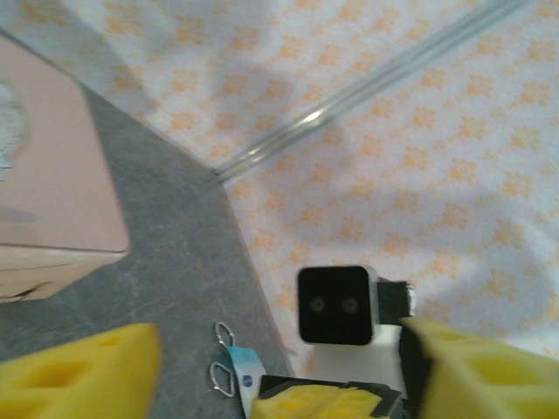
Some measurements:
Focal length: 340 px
What's the depth to the spot at column 137, row 118?
61.5 centimeters
Does the camera see the spot at column 270, row 33 at a greater distance than the spot at column 17, row 379? Yes or no?
yes
depth from camera for the spot at column 127, row 30
48.2 centimeters
Tell me which of the spot at column 408, row 368 and the spot at column 178, row 384 is more distant from the lens.
the spot at column 178, row 384
Between the spot at column 127, row 30 and the spot at column 270, row 33, what's the distance?
22.9 centimeters
For this image, determine the depth of the spot at column 32, row 376.
6.8 centimeters
